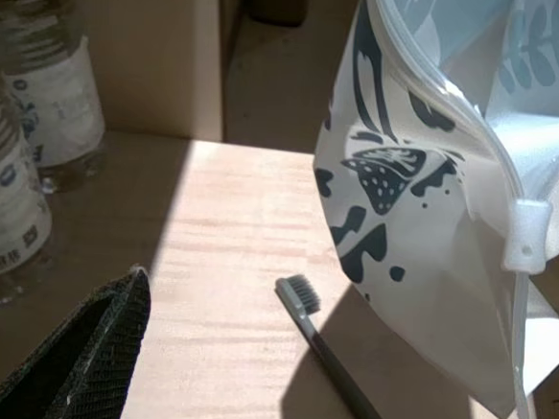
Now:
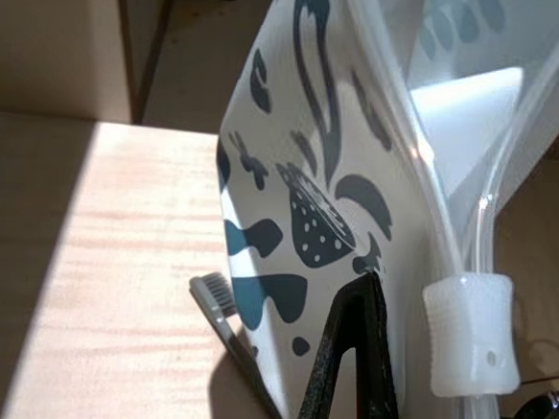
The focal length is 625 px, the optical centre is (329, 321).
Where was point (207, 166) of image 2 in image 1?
[289, 180]
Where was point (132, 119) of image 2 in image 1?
[222, 138]
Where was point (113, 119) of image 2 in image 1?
[206, 137]
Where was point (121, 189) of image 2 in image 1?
[213, 199]
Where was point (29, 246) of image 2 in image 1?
[134, 248]
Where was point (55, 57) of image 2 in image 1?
[160, 83]
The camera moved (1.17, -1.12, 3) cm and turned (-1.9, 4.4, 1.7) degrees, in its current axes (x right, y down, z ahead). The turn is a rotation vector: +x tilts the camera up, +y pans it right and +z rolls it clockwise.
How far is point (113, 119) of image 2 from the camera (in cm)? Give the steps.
Match in image 1: (206, 137)
Lens distortion: small
With the camera's turn undone = (206, 137) rotated by (1.9, -4.4, -1.7) degrees = (148, 115)
Parallax in x = 148 - 113 = 35 px
Pixels from centre = 148 - 329 = -181 px
Depth = (focal length * move right - pixels from centre * move ahead) / parallax = (625 * 1.17 - (-181) * 3) / 35 = (731.25 - (-543)) / 35 = 1274.25 / 35 = 36.4 cm
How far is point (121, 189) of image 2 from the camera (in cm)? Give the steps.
Match in image 1: (213, 199)
Lens distortion: small
With the camera's turn undone = (213, 199) rotated by (1.9, -4.4, -1.7) degrees = (158, 179)
Parallax in x = 158 - 121 = 37 px
Pixels from centre = 158 - 329 = -171 px
Depth = (focal length * move right - pixels from centre * move ahead) / parallax = (625 * 1.17 - (-171) * 3) / 37 = (731.25 - (-513)) / 37 = 1244.25 / 37 = 33.6 cm
